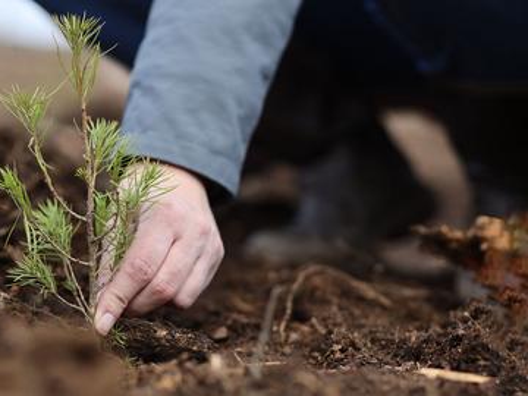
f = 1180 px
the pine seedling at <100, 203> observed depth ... 83.8 centimetres
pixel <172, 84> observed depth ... 96.4 centimetres
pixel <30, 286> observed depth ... 95.0 centimetres
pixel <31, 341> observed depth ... 67.6 centimetres
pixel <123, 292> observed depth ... 85.0 centimetres
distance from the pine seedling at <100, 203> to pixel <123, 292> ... 6.7 centimetres
